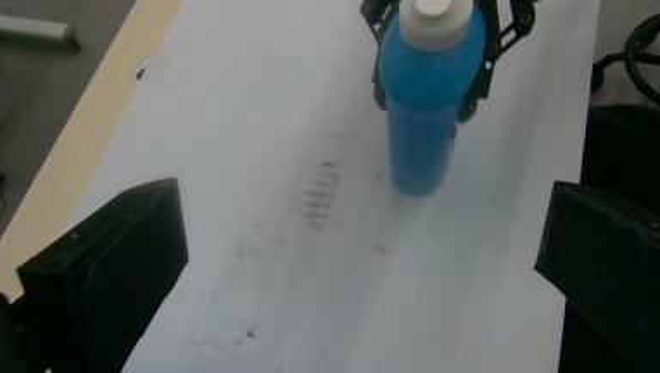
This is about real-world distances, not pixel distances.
pixel (315, 42) distance from pixel (317, 270) - 26.8 centimetres.
direct distance pixel (462, 270)–pixel (313, 94) - 24.2 centimetres.
foreground pick, pixel (313, 94) vs pixel (317, 270) - Pixel (317, 270).
distance from camera to pixel (659, 344) - 6.2 centimetres.
range to pixel (315, 42) - 44.8 centimetres.
